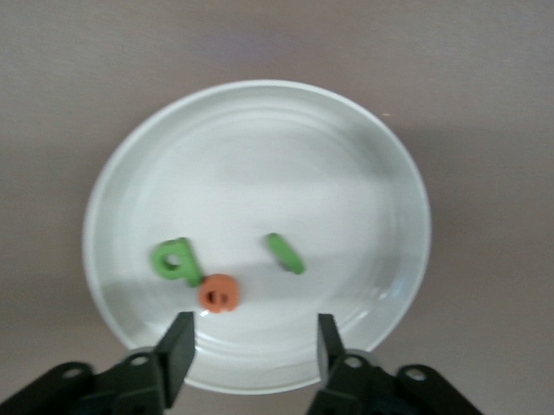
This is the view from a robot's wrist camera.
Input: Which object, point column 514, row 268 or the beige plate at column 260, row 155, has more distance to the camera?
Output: I'd go with point column 514, row 268.
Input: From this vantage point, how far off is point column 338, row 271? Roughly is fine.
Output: Estimated at 23 cm.
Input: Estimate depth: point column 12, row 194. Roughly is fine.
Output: I'd estimate 19 cm.
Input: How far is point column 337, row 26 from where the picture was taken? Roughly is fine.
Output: Maybe 19 cm.
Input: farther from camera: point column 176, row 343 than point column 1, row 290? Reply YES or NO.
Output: NO.
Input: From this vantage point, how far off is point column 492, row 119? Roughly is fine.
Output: Looks like 21 cm.
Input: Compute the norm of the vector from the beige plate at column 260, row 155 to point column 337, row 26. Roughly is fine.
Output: Roughly 8 cm.
